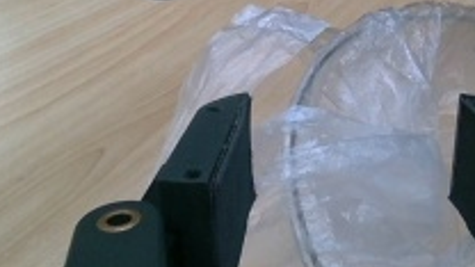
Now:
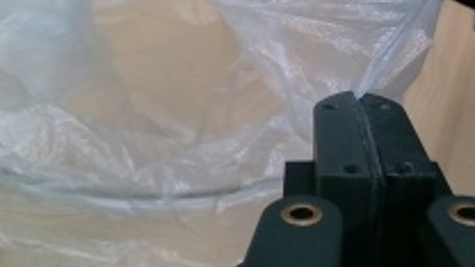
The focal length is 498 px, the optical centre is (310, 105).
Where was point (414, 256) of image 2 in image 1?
on the gripper
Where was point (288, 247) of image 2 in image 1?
on the gripper
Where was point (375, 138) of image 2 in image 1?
on the gripper
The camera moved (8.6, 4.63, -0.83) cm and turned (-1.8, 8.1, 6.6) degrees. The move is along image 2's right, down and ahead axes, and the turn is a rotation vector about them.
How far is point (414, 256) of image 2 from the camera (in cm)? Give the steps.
In image 1: it moves with the camera, so can't triangulate
Depth by eye ≈ 8.1 cm
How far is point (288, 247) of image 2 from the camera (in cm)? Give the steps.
In image 1: it moves with the camera, so can't triangulate
Depth by eye ≈ 6.5 cm
